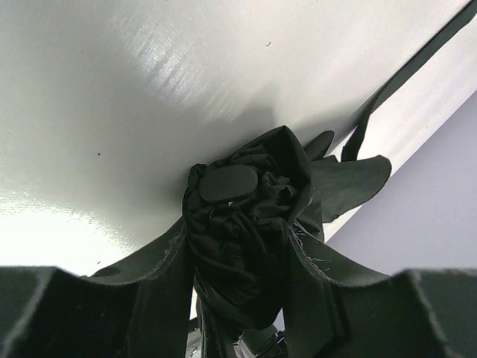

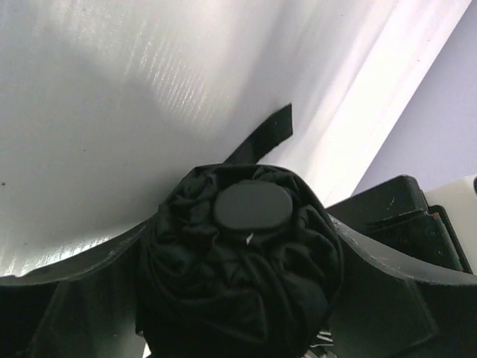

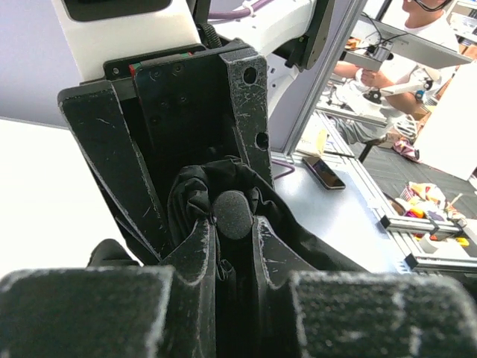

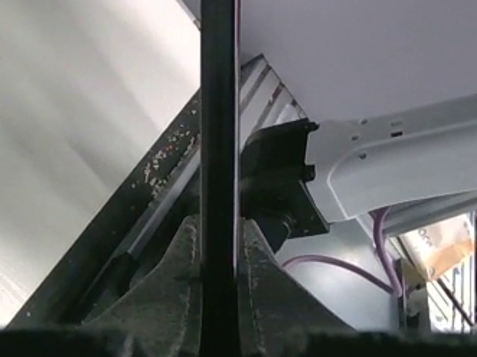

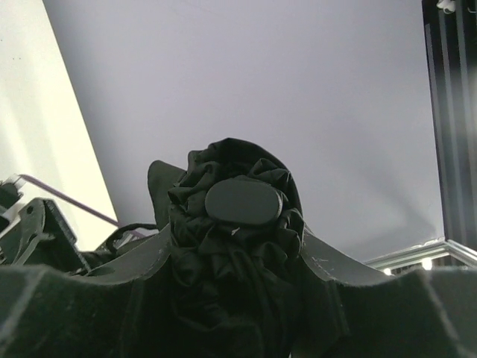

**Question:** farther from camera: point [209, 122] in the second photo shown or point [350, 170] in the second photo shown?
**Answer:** Point [350, 170] in the second photo shown

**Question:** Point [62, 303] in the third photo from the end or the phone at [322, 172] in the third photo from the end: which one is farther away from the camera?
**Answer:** The phone at [322, 172] in the third photo from the end

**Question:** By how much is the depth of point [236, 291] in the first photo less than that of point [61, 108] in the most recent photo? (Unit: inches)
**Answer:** 19.9 inches

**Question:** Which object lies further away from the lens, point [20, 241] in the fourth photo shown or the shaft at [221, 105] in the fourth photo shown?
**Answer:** Point [20, 241] in the fourth photo shown

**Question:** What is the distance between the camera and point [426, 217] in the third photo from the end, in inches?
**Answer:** About 33.2 inches

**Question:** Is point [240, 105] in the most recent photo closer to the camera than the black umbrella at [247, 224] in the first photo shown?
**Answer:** Nope

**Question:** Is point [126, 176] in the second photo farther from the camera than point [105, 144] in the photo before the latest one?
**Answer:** Nope

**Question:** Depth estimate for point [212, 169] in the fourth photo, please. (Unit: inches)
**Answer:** About 3.7 inches

